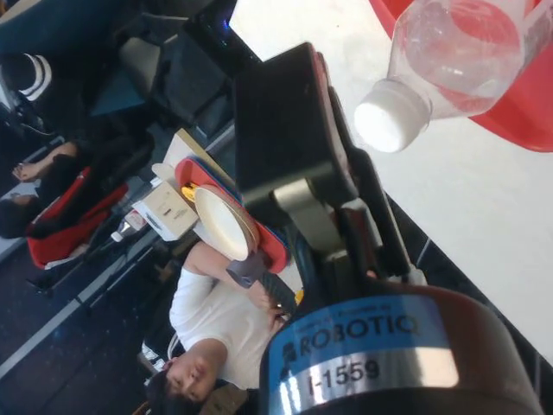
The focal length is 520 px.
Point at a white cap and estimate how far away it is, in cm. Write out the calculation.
Position in the image: (385, 116)
Edges: (369, 145), (412, 90)
Span in the image = √((412 - 369)² + (145 - 90)²) = 70 px
Real span ≈ 3.4 cm
Distance from the camera = focal length · real span / span in the image = 520 · 3.4 / 70 = 25.3 cm
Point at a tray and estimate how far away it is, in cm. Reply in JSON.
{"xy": [527, 112], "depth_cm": 46.7}
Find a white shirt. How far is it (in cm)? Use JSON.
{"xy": [216, 320], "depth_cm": 194.9}
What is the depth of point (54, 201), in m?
2.62
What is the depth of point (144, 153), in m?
2.87
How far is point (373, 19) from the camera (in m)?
0.52
